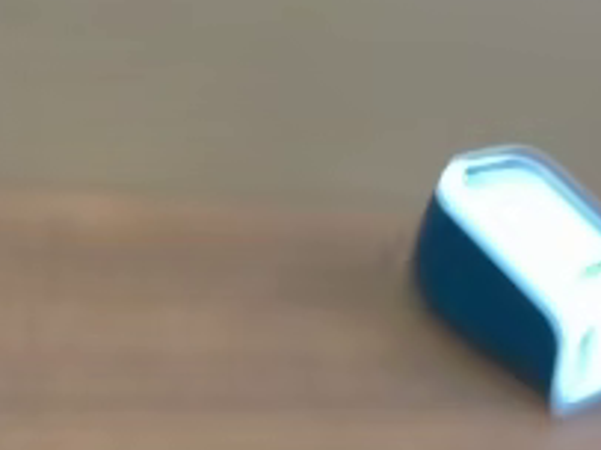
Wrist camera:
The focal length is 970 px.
Q: how far between point (182, 90) and point (445, 291)
Measure in inches.
A: 8.3 inches.
Q: For this image, is the camera closer to point (460, 427) or not, when compared with point (164, 125)?
A: Yes.
Q: Depth of point (445, 291) from the viewer? Measure in inches.
A: 22.6 inches.
